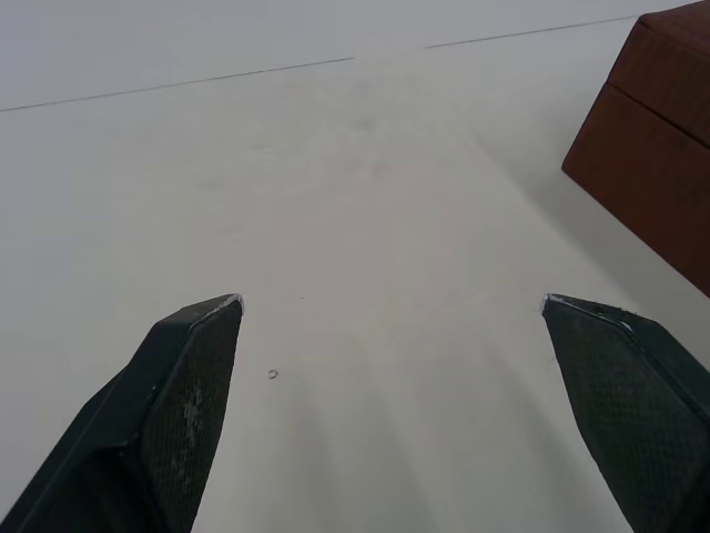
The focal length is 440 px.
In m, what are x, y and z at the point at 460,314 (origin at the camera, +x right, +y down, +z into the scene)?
(0.042, 0.021, 0.176)

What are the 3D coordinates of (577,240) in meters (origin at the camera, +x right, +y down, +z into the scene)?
(0.108, -0.010, 0.212)

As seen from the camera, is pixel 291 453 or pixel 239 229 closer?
pixel 291 453

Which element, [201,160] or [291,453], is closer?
[291,453]

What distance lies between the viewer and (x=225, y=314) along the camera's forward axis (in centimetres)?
8.9

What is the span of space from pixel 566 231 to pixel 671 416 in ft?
0.56

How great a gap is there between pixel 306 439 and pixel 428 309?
0.230 ft

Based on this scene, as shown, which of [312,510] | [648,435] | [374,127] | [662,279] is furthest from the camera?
[374,127]

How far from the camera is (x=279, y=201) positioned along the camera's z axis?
0.719 feet

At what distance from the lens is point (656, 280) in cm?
19.9

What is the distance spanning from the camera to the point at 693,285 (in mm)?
196

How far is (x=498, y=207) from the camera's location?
224mm

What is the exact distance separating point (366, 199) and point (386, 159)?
1.36 inches

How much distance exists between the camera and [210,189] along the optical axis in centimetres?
22.3

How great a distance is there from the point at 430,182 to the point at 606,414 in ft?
0.56

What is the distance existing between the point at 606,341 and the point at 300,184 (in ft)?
0.58

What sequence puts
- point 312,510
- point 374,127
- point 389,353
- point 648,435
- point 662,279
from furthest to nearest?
point 374,127, point 662,279, point 389,353, point 312,510, point 648,435

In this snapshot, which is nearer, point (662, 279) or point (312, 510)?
point (312, 510)

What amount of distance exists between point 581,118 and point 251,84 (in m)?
0.21

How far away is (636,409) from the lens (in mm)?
68

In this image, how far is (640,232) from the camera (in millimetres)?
209

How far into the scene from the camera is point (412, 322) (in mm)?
173

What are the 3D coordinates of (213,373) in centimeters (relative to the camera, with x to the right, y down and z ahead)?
(-2.6, 2.1, 8.0)
